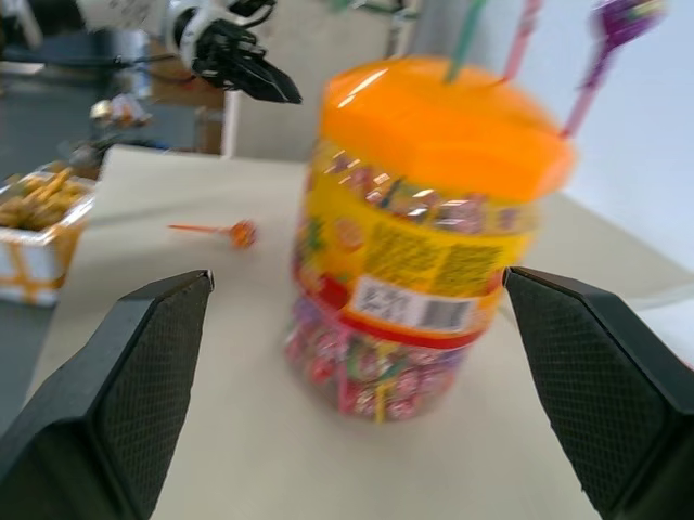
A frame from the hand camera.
**Question:** How far is the jar at (419, 238) from me, looking through this camera? Tell me briefly.
**Answer:** I'd estimate 21.2 centimetres.

**Question:** How far is the surface at (512, 283) from me, looking through this camera? Tell me briefly.
**Answer:** I'd estimate 10.0 centimetres.

**Question:** How far is the surface at (27, 49) from me, looking through this camera? Tell me briefly.
**Answer:** I'd estimate 35.7 centimetres.

**Question:** How far is the surface at (153, 402) from me, looking through this camera? Tell me briefly.
**Answer:** I'd estimate 6.9 centimetres.

**Question:** How far is the surface at (398, 233) from me, looking through this camera? Tell me briefly.
**Answer:** I'd estimate 21.2 centimetres.

**Question:** How far is the surface at (415, 362) from me, looking through this camera? Tell me briefly.
**Answer:** I'd estimate 26.0 centimetres.

**Question:** What's the depth of the surface at (309, 299) in this frame? Tell me briefly.
**Answer:** 26.3 centimetres or so.

